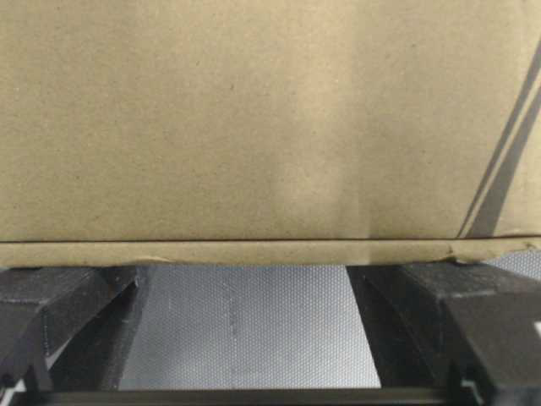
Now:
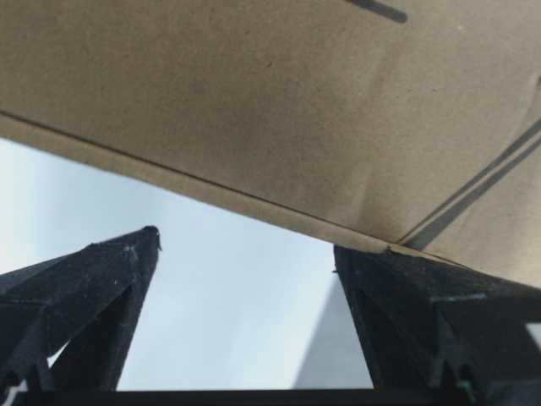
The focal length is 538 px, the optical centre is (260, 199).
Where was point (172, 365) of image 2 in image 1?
out of view
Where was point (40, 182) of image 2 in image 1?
out of view
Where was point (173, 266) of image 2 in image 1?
out of view
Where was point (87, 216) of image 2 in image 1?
out of view
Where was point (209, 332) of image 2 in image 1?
out of view
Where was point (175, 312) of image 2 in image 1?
out of view
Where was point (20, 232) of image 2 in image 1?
out of view
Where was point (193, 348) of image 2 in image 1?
out of view
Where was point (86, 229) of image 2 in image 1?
out of view
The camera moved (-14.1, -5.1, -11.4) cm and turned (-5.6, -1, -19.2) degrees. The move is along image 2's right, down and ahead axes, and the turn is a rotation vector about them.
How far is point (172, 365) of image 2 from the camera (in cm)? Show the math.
Match in image 1: out of view, so can't triangulate
Estimated depth ≈ 25.2 cm
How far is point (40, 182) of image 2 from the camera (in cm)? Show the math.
Match in image 1: out of view, so can't triangulate
Estimated depth ≈ 22.5 cm
